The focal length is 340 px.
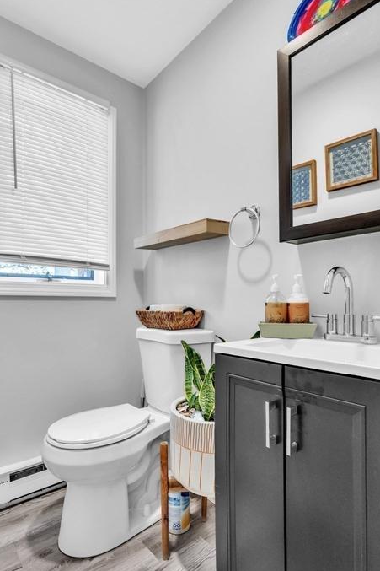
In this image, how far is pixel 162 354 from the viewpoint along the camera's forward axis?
5.50ft

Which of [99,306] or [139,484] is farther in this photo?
[99,306]

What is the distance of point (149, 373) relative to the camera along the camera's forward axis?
1.76 m

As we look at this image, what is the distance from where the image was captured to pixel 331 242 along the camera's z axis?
49.3 inches

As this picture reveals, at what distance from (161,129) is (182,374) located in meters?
1.52

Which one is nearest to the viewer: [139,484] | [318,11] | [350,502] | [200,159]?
[350,502]

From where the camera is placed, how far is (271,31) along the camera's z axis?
4.90 ft

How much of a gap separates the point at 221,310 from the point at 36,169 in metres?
1.27

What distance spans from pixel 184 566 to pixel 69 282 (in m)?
1.46

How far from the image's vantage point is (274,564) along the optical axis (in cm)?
89

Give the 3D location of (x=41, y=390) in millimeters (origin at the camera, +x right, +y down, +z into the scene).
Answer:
(-812, 576, 1823)

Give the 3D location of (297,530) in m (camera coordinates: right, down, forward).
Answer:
(0.27, 0.61, 0.84)

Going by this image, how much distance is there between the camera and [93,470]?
1275 mm

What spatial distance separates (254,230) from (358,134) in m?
0.55

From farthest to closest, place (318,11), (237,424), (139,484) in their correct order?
(139,484)
(318,11)
(237,424)

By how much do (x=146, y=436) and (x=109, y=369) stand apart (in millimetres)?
705

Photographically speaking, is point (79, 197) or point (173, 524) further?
point (79, 197)

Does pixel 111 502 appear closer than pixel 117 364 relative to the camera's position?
Yes

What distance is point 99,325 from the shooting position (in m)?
2.06

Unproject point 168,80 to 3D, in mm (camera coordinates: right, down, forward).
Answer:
(-131, -1256, 2097)

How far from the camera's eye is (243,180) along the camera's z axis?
1607 millimetres

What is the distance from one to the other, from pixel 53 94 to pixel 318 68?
1445 mm

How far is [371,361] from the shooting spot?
101cm
